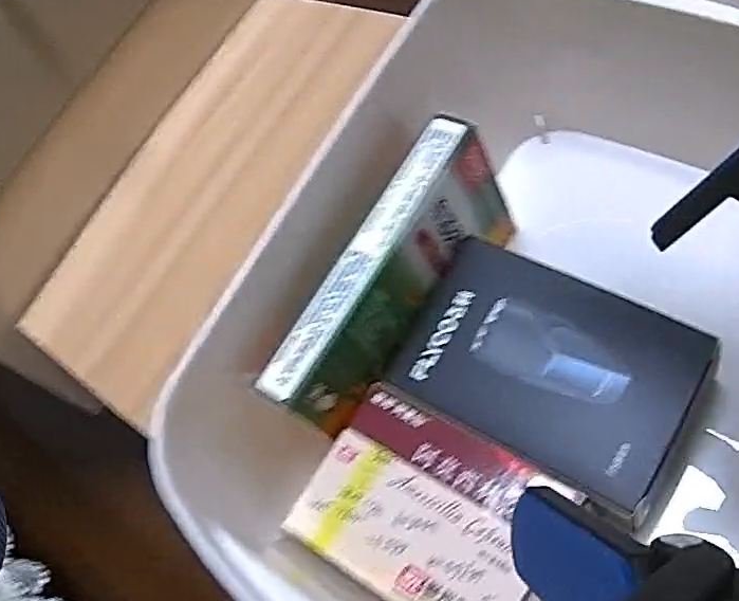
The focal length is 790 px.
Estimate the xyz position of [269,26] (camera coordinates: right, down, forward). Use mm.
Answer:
(-70, -201, 555)

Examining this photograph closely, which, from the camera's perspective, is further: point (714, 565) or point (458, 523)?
point (458, 523)

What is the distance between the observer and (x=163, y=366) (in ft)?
1.476

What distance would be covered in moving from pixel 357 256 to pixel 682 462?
16.2 cm

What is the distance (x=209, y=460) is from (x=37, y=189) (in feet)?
0.936

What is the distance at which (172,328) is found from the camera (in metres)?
0.462

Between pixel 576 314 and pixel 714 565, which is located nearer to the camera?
pixel 714 565

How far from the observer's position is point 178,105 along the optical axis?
1.817ft

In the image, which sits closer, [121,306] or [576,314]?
[576,314]

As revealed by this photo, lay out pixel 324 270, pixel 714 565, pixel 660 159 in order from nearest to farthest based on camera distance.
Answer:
1. pixel 714 565
2. pixel 324 270
3. pixel 660 159

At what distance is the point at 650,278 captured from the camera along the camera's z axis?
1.168ft

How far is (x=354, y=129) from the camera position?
32.5cm

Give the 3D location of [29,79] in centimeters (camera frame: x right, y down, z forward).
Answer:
(-21.4, -14.3, 46.0)

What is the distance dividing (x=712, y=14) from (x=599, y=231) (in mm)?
124

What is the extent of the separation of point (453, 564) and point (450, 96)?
0.209m

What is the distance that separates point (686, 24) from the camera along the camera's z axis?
301mm

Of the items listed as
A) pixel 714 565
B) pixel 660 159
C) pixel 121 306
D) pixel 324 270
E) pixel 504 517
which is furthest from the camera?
pixel 121 306

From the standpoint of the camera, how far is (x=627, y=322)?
12.08 inches

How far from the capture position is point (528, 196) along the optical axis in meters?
0.402

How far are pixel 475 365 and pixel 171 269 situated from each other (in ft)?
0.772

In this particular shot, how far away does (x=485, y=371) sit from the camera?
32.1 cm

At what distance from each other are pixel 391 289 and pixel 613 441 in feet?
0.358

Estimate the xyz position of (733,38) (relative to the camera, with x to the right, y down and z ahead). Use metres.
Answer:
(0.153, -0.106, 0.291)
